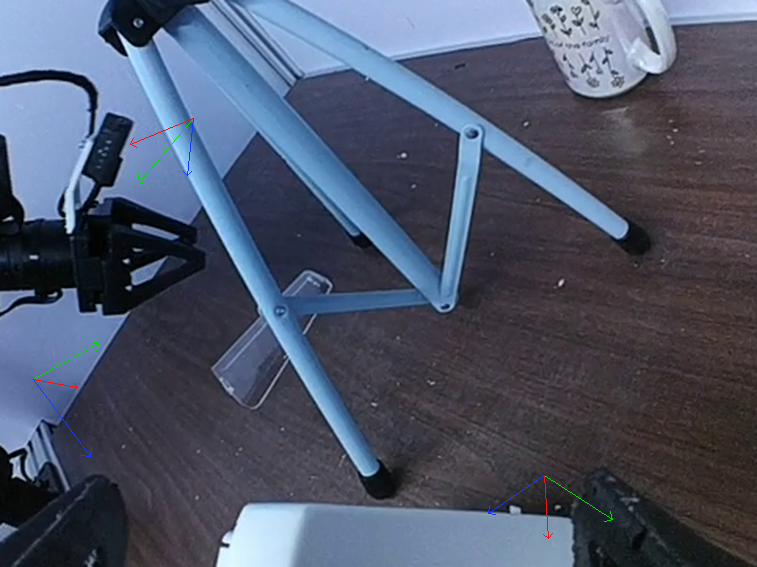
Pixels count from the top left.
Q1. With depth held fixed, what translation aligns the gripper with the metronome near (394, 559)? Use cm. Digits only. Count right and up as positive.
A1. 1.4, -4.8

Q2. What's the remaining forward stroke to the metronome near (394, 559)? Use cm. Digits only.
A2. 1.6

